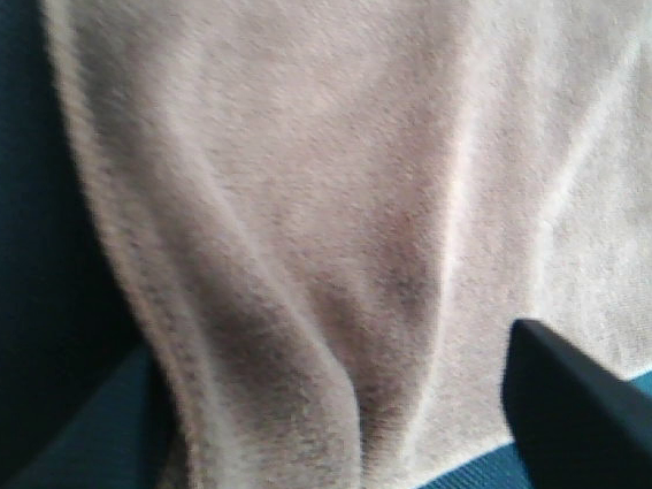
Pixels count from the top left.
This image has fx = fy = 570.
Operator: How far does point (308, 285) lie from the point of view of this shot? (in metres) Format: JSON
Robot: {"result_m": 0.14}
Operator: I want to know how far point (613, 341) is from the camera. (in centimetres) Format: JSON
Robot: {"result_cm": 23}
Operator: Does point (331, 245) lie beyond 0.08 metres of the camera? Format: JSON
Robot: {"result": true}
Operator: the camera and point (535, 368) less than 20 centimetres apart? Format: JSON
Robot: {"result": true}
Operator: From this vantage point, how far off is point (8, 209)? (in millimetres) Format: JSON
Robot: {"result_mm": 102}
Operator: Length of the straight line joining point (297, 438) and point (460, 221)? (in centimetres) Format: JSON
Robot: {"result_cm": 8}
